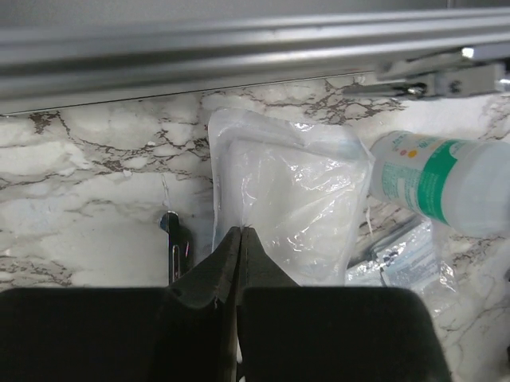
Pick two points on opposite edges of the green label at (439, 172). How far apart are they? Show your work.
Physical size ~ 3.9 cm
Edge pixels: (429, 216), (447, 140)
Size in pixels = sqrt((447 - 429)**2 + (216 - 140)**2) = 78 px
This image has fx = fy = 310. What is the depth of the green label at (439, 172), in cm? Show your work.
Depth = focal length * physical size / size in pixels = 310 * 3.9 / 78 = 15.5 cm
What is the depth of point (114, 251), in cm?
15.2
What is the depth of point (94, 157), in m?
0.138
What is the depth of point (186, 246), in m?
0.161
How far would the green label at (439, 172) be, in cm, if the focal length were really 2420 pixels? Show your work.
Depth = focal length * physical size / size in pixels = 2420 * 3.9 / 78 = 121.0 cm
